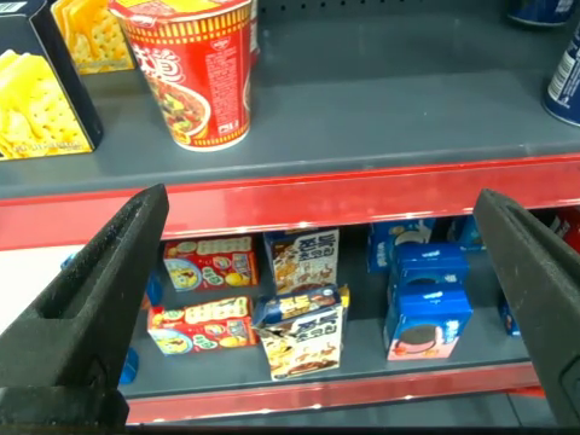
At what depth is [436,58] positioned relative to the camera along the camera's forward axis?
15.70 inches

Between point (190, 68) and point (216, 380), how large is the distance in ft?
1.588

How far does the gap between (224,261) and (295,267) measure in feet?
0.421

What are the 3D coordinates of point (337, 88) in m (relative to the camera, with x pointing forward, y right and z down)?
(0.363, 0.044, -0.118)

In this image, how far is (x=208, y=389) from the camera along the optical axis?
58.7cm

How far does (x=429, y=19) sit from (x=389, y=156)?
27.3 centimetres

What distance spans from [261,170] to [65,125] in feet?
0.496

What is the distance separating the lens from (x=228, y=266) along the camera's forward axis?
2.190 ft

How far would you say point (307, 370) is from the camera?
1.892 feet

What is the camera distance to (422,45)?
0.419m

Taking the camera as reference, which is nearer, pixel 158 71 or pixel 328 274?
pixel 158 71

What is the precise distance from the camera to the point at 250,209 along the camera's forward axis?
0.297 metres

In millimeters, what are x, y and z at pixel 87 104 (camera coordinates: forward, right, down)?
(308, -158, -88)

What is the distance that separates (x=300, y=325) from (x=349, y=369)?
0.507 ft

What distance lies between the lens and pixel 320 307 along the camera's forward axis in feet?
1.623

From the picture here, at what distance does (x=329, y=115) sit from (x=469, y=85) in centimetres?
13.9

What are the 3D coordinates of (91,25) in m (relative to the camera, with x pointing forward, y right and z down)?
(0.377, -0.190, -0.183)

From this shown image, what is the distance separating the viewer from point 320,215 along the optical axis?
0.989ft

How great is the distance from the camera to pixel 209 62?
25.5 centimetres

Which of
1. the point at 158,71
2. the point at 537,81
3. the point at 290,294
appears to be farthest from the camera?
the point at 290,294

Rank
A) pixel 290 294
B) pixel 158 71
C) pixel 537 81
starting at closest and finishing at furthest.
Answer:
1. pixel 158 71
2. pixel 537 81
3. pixel 290 294

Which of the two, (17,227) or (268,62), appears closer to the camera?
(17,227)

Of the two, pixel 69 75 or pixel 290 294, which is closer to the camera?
pixel 69 75
